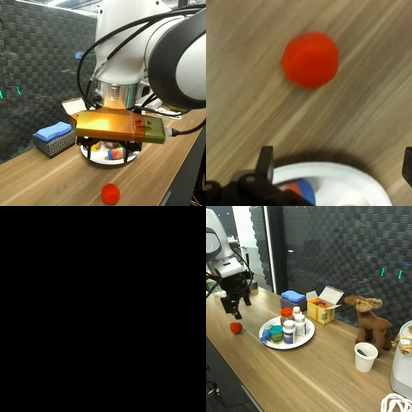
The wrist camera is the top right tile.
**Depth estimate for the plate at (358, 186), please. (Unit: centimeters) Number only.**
26.9

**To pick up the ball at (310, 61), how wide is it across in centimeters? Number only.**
4.5

